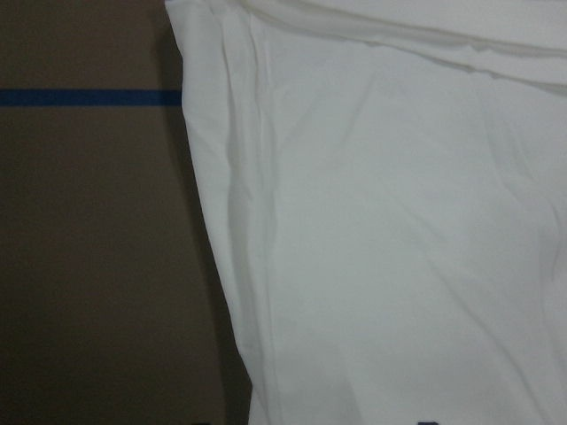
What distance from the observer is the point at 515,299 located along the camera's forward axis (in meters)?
0.226

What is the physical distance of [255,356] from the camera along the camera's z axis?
0.609 feet

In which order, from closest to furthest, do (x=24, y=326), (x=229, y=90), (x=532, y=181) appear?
1. (x=24, y=326)
2. (x=229, y=90)
3. (x=532, y=181)

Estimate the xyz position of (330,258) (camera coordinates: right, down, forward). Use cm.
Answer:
(2.4, 2.2, 21.1)

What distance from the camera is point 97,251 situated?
19.5 cm

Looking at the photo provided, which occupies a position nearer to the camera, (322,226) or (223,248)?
(223,248)

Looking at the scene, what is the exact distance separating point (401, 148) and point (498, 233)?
74 mm

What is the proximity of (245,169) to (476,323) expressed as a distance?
0.144 metres

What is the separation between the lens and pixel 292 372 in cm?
18.8

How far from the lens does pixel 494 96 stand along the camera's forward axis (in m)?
0.268

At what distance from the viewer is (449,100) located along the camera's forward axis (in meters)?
0.261

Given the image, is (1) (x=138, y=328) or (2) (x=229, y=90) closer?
(1) (x=138, y=328)

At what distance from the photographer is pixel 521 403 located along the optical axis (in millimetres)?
208

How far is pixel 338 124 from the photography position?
0.773ft

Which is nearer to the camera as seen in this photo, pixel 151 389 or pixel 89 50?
pixel 151 389

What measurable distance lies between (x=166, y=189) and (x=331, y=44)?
0.441 ft

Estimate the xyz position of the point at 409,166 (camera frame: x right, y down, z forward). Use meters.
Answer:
(0.073, -0.028, 0.240)

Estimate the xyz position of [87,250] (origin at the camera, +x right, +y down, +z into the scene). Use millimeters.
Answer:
(-93, 17, 194)

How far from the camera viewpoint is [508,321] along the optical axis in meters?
0.220

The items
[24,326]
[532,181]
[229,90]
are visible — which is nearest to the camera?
[24,326]

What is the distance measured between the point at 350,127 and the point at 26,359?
0.196 m

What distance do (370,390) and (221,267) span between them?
3.60 inches

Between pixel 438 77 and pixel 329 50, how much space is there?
75 mm
